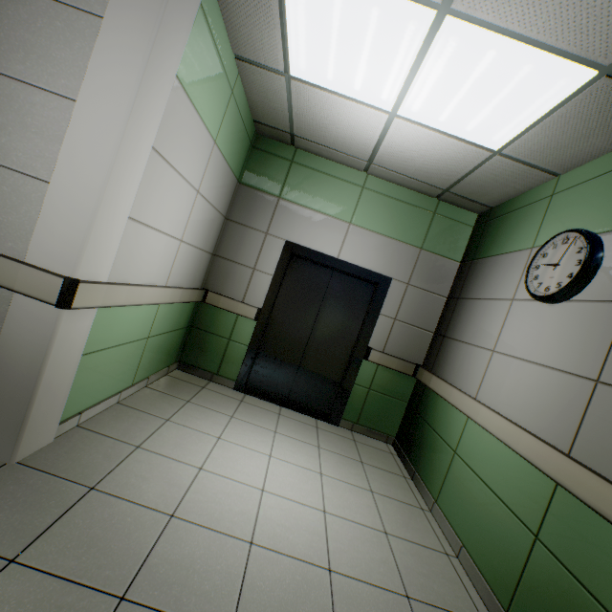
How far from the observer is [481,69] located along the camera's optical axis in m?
2.01

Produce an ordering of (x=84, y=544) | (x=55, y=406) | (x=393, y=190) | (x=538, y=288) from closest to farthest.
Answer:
1. (x=84, y=544)
2. (x=55, y=406)
3. (x=538, y=288)
4. (x=393, y=190)

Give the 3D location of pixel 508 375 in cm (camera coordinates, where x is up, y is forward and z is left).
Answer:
(-57, 252, -167)

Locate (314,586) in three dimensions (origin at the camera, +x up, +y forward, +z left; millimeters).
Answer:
(-1560, 1701, -45)

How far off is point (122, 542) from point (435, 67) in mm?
3439

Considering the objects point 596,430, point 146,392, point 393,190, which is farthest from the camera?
point 393,190

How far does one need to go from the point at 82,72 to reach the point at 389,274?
3.46 m

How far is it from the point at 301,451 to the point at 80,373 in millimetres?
2076

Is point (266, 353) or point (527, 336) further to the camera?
point (266, 353)

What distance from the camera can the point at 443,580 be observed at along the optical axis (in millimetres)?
2076

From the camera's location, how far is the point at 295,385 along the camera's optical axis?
4238mm

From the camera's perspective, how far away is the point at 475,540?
7.41 feet

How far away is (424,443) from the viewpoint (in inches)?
134

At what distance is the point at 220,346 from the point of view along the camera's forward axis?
411 centimetres

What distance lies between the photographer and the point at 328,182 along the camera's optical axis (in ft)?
13.2

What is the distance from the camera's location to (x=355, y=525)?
2.31 m

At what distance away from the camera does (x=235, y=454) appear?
8.74 feet

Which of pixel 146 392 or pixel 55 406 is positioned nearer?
pixel 55 406

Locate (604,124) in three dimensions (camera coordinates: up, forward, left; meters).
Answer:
(1.24, 2.09, -2.04)

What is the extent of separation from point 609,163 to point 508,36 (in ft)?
4.24

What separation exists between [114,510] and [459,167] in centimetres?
399

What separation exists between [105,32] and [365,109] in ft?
6.57

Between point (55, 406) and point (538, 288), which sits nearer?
point (55, 406)
